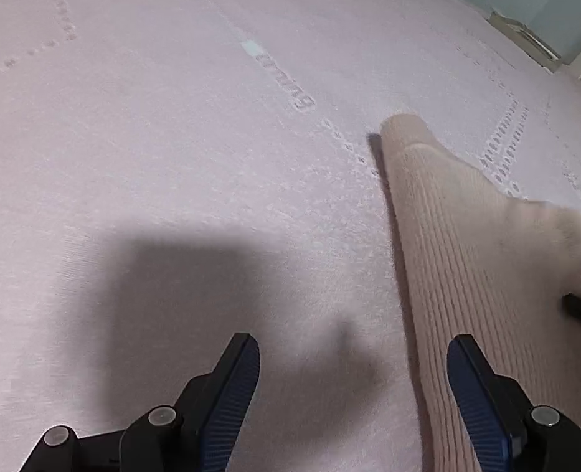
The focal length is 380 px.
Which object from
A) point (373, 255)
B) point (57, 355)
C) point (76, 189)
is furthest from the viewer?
point (373, 255)

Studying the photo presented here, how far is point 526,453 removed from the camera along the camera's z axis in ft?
0.192

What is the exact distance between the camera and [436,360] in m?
0.213

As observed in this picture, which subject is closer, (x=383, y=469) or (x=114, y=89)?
(x=383, y=469)

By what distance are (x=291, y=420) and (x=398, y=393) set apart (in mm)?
69

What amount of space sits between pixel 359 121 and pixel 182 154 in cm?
19.2

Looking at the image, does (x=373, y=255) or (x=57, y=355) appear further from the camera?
(x=373, y=255)

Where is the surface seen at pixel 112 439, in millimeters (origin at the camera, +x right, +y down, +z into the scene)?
(-42, 45, 72)

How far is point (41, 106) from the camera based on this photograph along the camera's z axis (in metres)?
0.257

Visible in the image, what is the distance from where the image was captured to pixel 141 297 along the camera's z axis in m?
0.203

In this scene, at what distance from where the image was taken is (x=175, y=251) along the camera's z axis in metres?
0.225

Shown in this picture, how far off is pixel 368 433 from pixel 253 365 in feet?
0.400

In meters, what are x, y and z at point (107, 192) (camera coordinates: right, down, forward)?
(-0.123, -0.029, 0.234)

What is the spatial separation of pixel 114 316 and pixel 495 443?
0.620 feet

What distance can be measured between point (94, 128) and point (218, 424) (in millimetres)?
259

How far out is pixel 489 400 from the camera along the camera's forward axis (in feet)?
0.239

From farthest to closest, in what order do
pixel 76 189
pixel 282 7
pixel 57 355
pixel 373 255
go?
pixel 282 7
pixel 373 255
pixel 76 189
pixel 57 355

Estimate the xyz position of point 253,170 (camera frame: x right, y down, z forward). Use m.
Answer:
(-0.028, -0.048, 0.281)

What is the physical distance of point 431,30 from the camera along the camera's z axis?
706 mm

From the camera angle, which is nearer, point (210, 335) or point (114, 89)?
point (210, 335)

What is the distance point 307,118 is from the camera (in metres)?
0.343

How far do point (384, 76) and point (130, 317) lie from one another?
0.429 m

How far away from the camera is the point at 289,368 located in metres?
0.204
